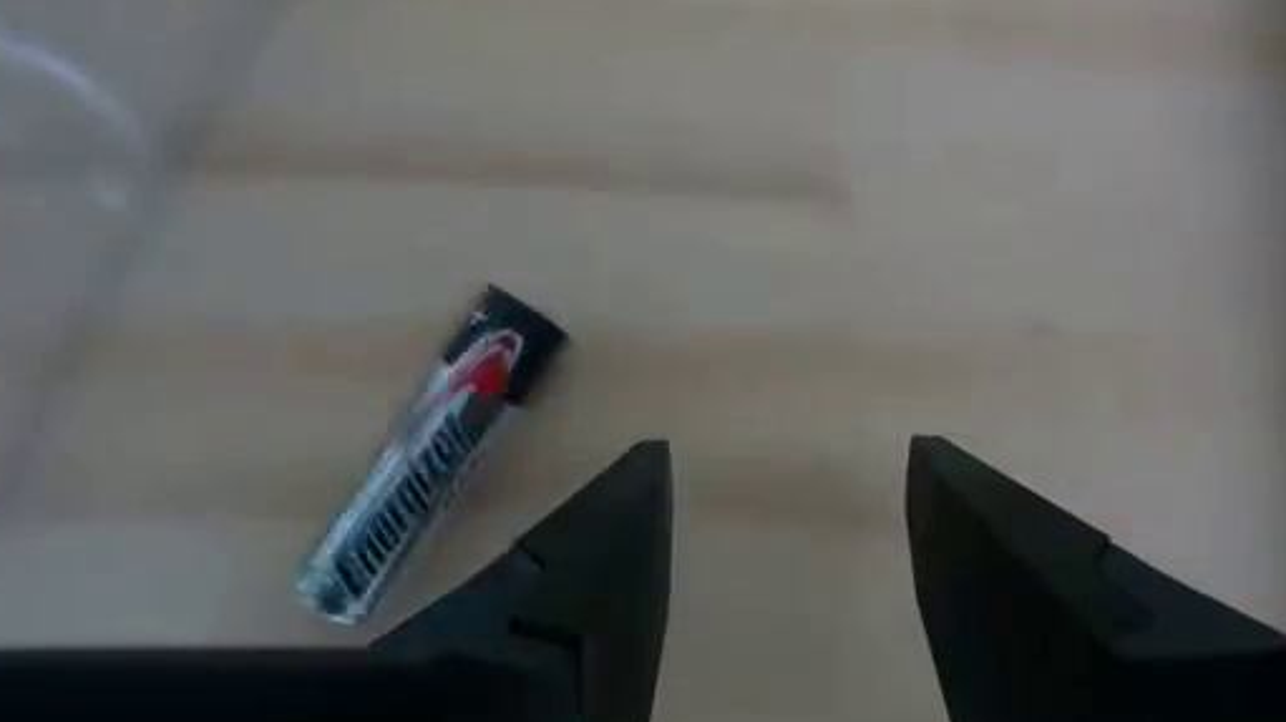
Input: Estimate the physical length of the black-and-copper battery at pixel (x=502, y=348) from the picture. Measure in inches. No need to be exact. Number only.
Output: 2
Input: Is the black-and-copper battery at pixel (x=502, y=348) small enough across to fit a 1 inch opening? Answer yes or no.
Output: yes
